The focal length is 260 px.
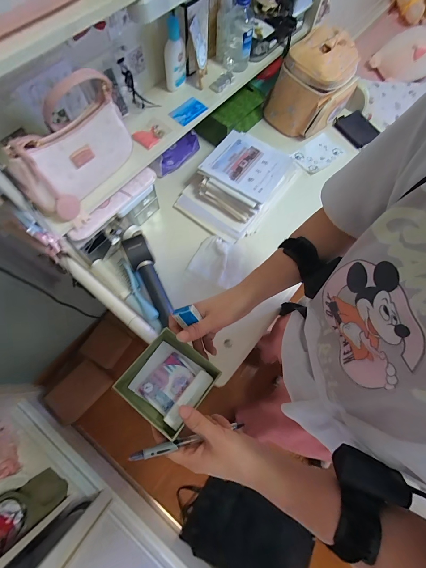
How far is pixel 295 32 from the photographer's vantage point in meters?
0.71

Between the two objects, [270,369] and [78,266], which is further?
[270,369]

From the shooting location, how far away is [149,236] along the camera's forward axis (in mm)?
692

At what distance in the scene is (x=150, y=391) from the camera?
1.130ft

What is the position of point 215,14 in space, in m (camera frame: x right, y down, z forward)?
(0.005, -0.632, 0.618)

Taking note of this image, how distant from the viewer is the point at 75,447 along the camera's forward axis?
3.455ft

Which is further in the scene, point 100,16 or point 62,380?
point 62,380

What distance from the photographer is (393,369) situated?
22.7cm

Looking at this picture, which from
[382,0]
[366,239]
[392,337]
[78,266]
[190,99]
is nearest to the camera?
[392,337]

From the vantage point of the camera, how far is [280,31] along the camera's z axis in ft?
2.16

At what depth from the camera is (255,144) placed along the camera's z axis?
0.69 metres

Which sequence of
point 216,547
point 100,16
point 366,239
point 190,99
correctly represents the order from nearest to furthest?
point 366,239 → point 100,16 → point 190,99 → point 216,547

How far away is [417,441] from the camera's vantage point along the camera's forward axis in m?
0.20

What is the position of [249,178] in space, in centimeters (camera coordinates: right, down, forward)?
(9.1, -26.3, 65.5)

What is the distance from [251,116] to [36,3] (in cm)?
62.0

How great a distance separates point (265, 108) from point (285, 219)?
38.2 centimetres

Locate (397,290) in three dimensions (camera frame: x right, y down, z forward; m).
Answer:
(0.158, 0.005, 0.227)

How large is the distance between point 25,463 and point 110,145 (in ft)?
3.65

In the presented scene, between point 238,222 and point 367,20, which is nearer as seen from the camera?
point 238,222

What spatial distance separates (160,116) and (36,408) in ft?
3.88

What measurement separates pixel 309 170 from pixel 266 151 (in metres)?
0.16

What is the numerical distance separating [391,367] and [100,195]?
1.807 ft

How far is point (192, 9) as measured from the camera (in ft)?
1.75
